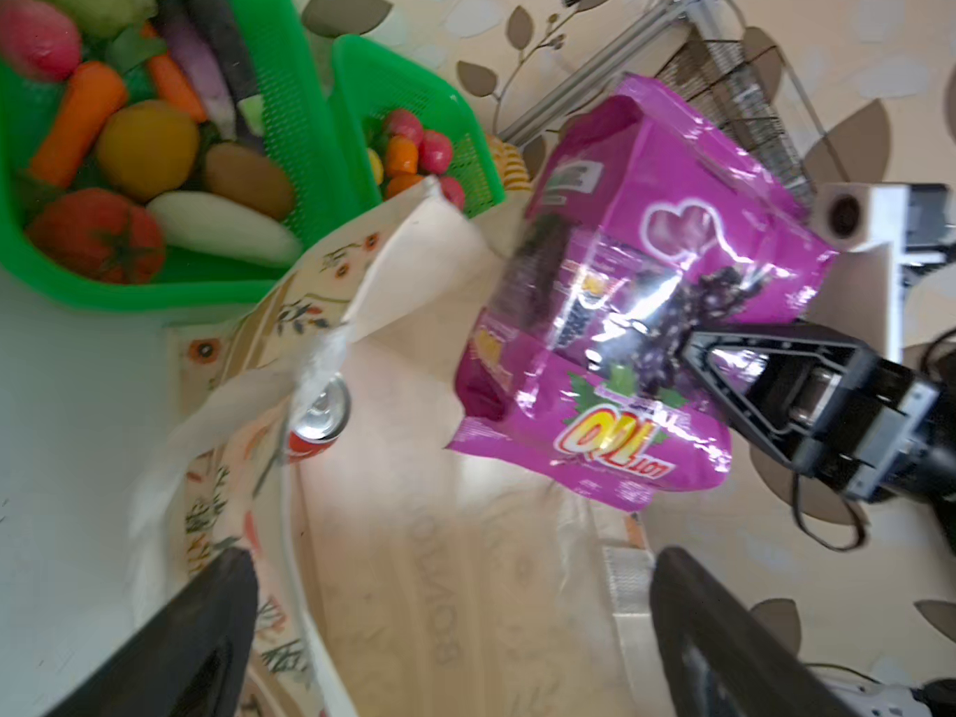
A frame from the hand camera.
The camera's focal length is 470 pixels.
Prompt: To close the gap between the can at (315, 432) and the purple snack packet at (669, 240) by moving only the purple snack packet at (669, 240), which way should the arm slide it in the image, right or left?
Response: left

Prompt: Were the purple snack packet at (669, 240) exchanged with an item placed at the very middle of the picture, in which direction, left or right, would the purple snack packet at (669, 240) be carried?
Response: left

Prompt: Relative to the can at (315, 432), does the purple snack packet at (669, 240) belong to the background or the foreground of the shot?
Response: the foreground

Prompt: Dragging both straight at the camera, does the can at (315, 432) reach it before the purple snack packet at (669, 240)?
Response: no

